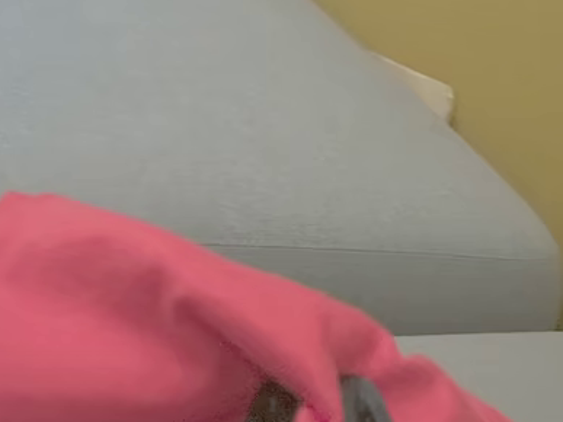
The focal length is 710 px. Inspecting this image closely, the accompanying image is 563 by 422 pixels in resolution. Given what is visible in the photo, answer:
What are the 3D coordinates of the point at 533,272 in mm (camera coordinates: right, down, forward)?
(245, 59, 682)

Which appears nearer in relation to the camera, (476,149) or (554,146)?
(554,146)

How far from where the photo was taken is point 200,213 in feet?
1.733

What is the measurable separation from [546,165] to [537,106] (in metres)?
0.071

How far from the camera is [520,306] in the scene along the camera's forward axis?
67.0cm

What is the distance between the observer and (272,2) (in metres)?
1.039

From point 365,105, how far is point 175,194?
1.054 feet

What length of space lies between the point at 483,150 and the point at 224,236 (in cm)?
49.1

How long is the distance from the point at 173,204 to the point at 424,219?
229 mm

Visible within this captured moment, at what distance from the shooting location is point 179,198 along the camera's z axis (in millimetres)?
528

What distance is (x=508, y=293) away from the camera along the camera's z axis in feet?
2.162

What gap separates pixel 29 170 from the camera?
20.32 inches

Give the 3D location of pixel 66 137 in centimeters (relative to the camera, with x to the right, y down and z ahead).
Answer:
(-15.8, -5.2, 54.7)

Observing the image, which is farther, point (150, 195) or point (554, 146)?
point (554, 146)

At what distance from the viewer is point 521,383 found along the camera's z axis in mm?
403

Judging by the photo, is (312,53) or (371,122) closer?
(371,122)

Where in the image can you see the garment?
[21,419]

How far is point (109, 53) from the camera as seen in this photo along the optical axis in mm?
682
